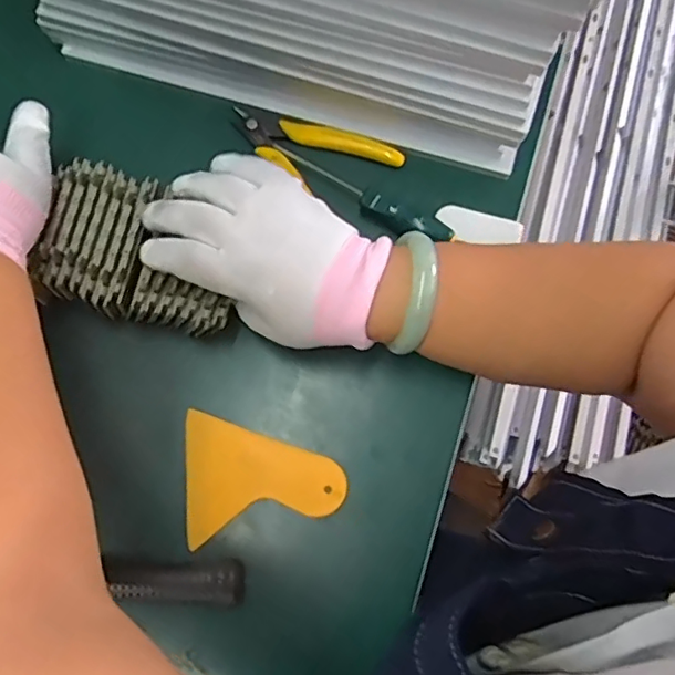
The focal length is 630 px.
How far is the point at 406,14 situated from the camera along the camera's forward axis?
1.165 feet

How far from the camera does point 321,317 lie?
0.36 meters

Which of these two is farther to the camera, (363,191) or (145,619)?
(363,191)

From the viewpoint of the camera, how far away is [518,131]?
400mm

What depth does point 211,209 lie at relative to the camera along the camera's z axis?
14.23 inches

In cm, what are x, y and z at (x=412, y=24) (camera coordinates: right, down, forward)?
(4.3, -17.9, 36.0)

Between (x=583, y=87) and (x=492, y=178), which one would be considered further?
(x=583, y=87)

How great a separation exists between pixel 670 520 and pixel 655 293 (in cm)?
15.6

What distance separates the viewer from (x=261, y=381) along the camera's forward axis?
419mm

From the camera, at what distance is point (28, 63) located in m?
0.46

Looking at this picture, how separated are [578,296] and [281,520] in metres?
0.23

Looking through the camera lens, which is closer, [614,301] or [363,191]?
[614,301]

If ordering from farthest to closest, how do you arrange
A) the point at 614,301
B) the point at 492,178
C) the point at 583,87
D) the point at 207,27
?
1. the point at 583,87
2. the point at 492,178
3. the point at 207,27
4. the point at 614,301

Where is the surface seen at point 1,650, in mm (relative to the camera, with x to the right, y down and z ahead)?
(-102, 95, 190)

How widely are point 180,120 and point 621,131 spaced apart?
1.454 ft

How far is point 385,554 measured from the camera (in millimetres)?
389

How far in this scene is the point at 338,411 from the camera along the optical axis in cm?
41.3

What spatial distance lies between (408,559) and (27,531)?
0.23 metres

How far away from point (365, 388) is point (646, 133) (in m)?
0.45

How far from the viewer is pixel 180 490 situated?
1.323 ft

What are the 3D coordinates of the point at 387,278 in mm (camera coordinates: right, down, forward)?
(29, -34, 364)

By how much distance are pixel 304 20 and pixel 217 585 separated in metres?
0.34

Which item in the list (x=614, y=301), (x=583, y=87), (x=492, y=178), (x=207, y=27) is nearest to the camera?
(x=614, y=301)
